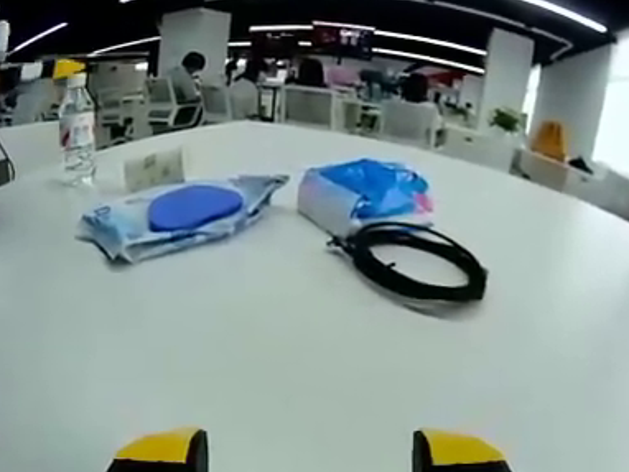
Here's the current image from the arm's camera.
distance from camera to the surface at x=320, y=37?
129.4 inches
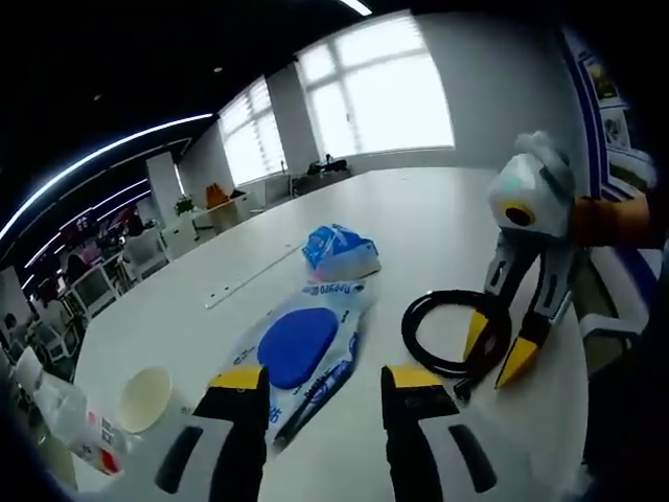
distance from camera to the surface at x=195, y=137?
173.2 inches
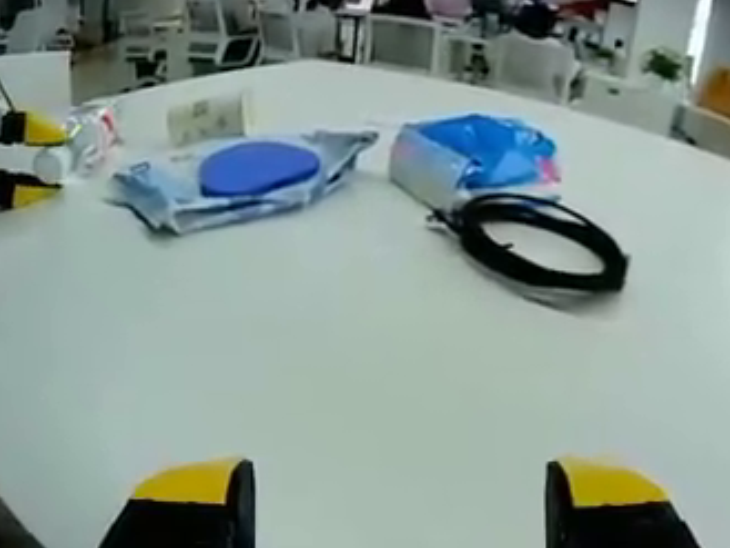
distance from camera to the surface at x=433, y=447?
7.0 inches
